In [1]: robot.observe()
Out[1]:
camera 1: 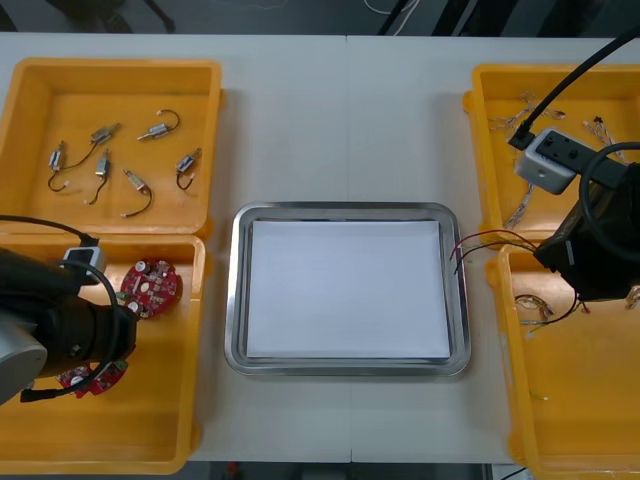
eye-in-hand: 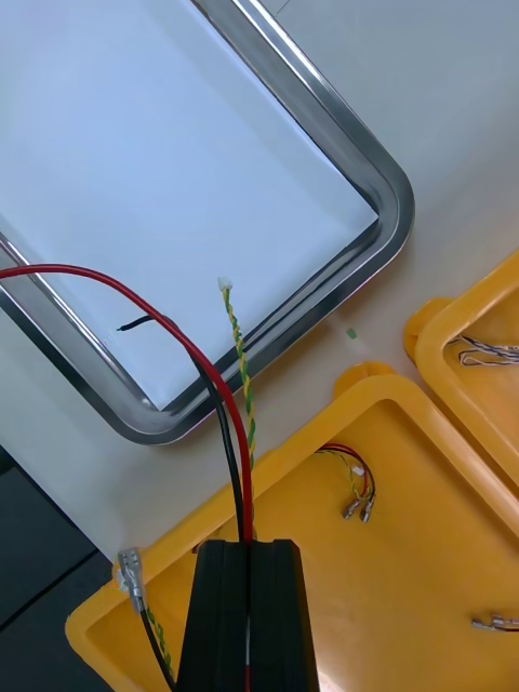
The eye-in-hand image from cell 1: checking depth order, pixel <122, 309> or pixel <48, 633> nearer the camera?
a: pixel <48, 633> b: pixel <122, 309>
b
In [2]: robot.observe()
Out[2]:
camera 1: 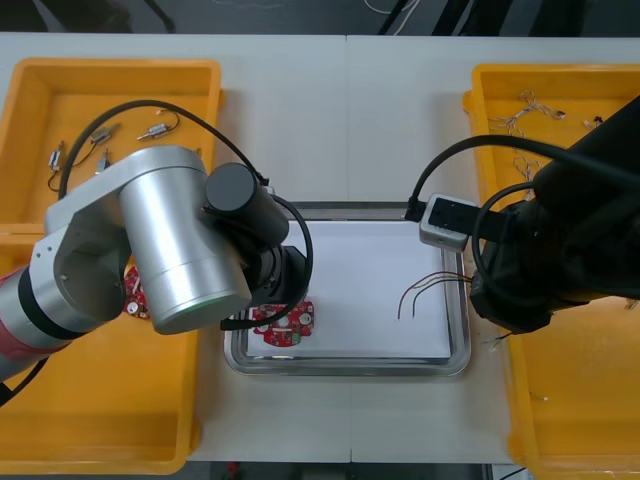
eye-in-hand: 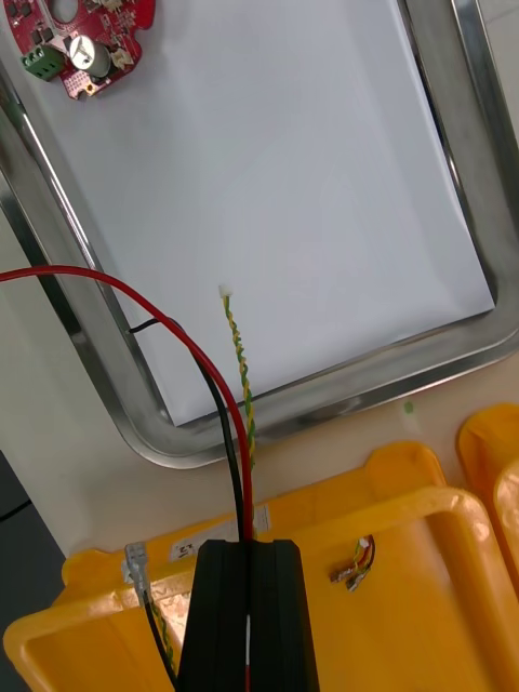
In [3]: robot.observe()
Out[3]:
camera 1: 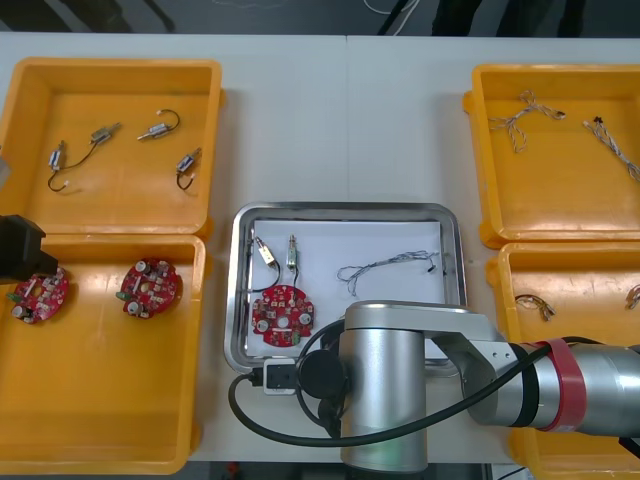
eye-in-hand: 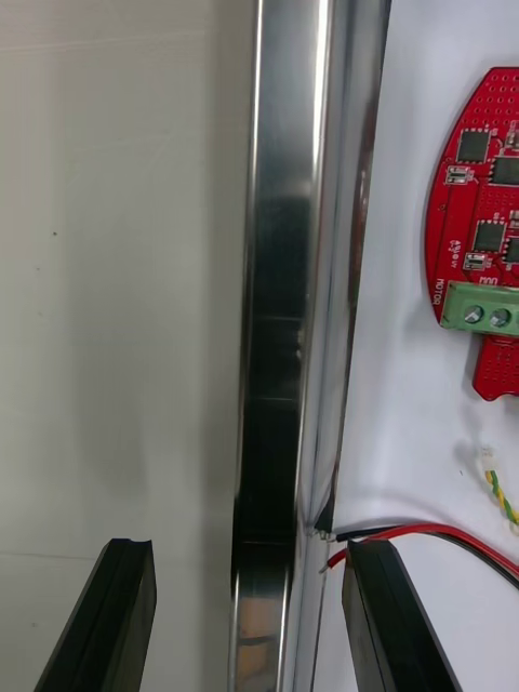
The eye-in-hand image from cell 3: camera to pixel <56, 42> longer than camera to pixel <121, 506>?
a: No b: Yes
a
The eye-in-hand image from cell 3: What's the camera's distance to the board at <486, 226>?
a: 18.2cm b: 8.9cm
b
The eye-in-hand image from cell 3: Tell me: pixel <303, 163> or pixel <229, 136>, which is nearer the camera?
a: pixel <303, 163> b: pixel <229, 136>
a
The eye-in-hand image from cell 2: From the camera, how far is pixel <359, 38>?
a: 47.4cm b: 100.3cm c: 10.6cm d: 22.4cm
d
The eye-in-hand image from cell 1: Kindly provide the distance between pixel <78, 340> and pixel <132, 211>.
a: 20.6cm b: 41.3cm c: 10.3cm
c
